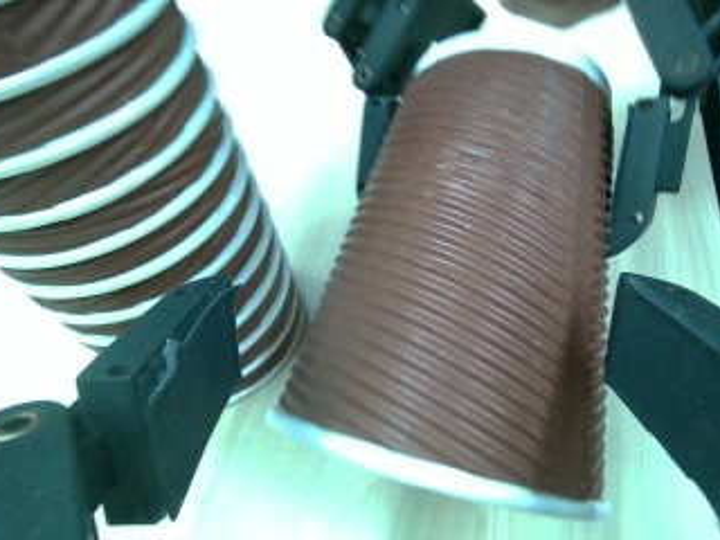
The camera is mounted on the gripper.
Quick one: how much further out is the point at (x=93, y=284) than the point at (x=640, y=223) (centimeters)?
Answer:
~2.3 centimeters
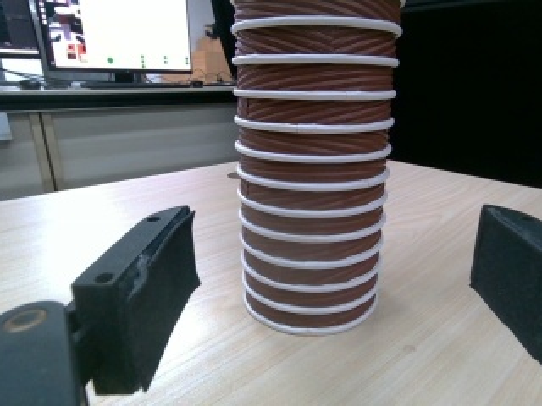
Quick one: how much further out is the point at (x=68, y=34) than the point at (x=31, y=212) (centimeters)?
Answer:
~109.5 centimeters
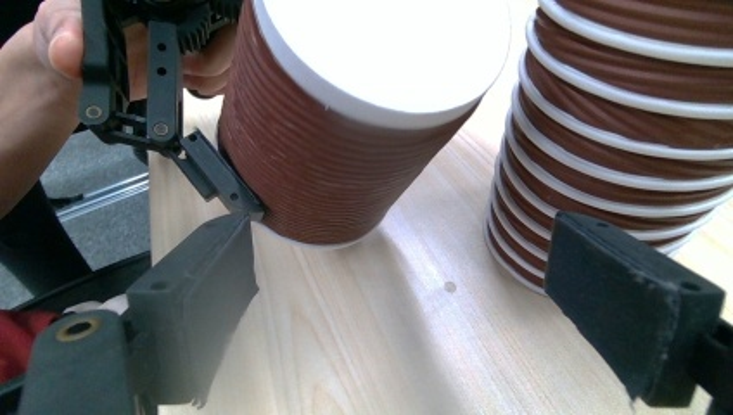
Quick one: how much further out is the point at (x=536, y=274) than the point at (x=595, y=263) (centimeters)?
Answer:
~10.0 centimeters
